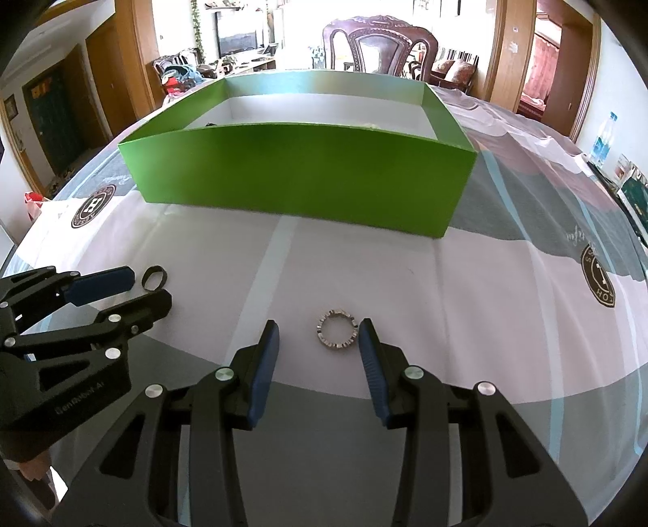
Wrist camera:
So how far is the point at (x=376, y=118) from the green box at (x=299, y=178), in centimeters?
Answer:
20
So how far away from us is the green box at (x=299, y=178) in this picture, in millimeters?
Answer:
153
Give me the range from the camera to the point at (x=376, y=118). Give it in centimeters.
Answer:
28
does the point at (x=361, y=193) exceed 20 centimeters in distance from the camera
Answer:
no
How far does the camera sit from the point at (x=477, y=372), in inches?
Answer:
4
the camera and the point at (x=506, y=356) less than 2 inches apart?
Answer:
no
